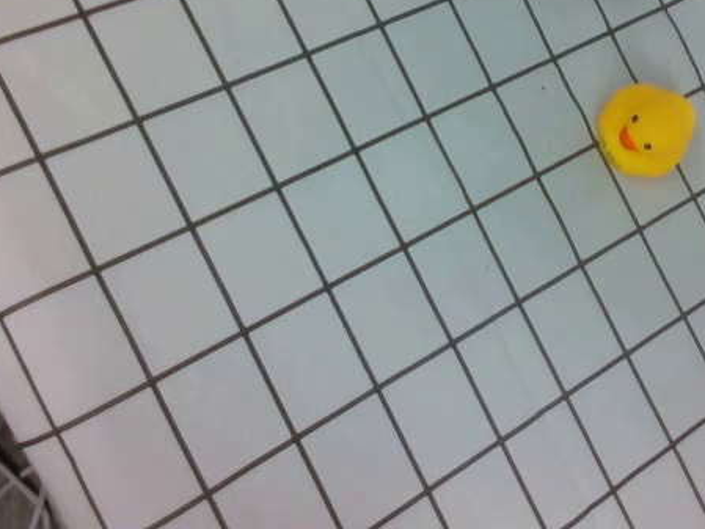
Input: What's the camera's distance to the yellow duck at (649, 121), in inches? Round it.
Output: The yellow duck at (649, 121) sits about 18in away.
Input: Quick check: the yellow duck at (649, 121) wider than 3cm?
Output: yes
